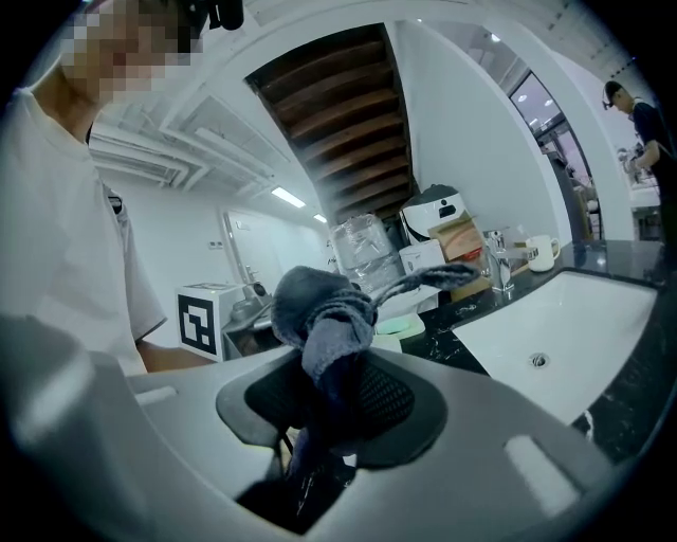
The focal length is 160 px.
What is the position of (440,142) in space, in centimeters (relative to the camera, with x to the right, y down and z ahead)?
(95.6, -113.5, 107.7)

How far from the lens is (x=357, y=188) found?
2.08 m

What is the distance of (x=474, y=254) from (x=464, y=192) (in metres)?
0.65

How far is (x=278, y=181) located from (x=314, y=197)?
4.438 ft

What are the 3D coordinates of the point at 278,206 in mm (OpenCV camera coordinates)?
(-1319, -1399, 3475)

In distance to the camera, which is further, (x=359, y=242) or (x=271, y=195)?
(x=271, y=195)

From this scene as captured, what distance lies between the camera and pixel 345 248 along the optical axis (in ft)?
4.81

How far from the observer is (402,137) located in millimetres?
1471

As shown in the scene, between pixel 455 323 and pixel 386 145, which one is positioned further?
pixel 386 145

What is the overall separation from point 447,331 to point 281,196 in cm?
308.7

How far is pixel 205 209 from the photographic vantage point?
165.4 centimetres

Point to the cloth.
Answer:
[316, 317]

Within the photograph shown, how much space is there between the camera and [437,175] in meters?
1.39

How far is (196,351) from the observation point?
115mm

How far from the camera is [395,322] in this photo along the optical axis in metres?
0.41

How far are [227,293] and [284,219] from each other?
3.85 meters

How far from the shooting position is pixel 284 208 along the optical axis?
3633mm

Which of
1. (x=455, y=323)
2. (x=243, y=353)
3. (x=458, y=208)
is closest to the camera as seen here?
(x=243, y=353)
